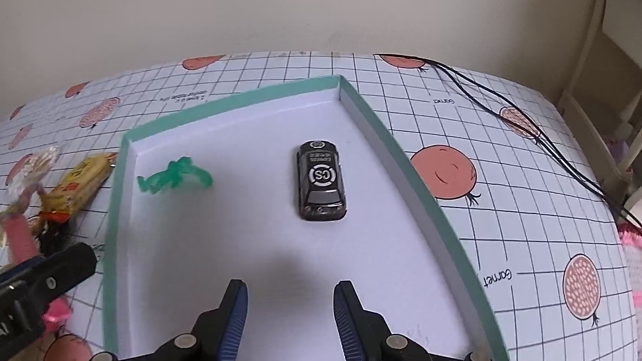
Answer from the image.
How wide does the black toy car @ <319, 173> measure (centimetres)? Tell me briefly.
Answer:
A gripper closing on the black toy car @ <319, 173> needs an opening of about 3.0 cm.
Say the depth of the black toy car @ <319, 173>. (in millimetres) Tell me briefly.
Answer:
The distance between the lens and the black toy car @ <319, 173> is 192 mm.
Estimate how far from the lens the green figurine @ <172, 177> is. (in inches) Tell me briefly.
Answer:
Relative to the camera, the green figurine @ <172, 177> sits at a depth of 9.0 in.
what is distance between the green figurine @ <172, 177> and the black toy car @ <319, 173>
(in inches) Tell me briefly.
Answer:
The green figurine @ <172, 177> and the black toy car @ <319, 173> are 4.9 in apart.
